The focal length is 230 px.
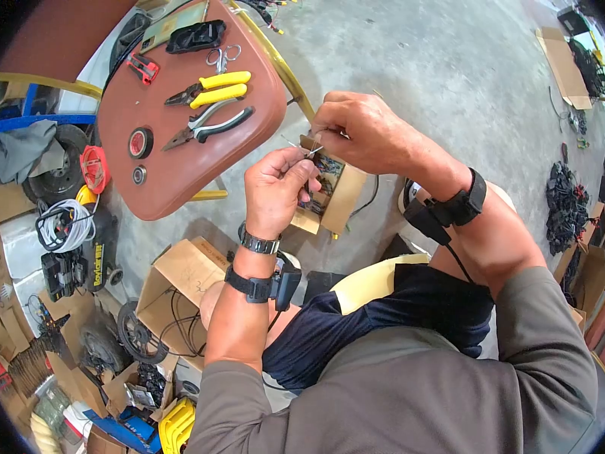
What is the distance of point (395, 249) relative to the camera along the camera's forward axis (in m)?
0.797

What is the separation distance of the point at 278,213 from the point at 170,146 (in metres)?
0.215

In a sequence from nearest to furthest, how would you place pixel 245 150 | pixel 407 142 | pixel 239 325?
pixel 407 142, pixel 239 325, pixel 245 150

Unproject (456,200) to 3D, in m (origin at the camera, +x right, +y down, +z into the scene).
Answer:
(0.168, -0.030, 0.212)

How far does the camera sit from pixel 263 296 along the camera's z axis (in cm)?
31.0

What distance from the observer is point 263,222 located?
0.276 m

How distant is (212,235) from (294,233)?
0.322 metres

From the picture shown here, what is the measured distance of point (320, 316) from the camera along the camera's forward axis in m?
0.470

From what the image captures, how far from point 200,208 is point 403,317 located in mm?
758

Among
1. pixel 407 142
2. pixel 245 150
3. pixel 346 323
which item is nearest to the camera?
pixel 407 142

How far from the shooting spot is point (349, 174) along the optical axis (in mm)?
606

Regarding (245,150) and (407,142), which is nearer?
(407,142)

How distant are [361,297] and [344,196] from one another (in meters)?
0.270

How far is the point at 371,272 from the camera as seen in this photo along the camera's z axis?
534 millimetres

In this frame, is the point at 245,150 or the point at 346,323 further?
the point at 346,323

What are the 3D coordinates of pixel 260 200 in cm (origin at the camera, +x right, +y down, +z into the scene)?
(-4.9, -3.1, 26.9)

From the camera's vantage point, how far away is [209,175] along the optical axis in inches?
13.68

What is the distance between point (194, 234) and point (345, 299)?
65.1 cm

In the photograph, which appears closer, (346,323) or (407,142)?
(407,142)

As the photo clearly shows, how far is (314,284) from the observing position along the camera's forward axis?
742 mm

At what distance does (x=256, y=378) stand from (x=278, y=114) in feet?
1.265

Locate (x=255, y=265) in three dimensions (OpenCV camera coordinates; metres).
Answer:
(-0.061, 0.049, 0.294)

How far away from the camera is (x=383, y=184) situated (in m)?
0.728
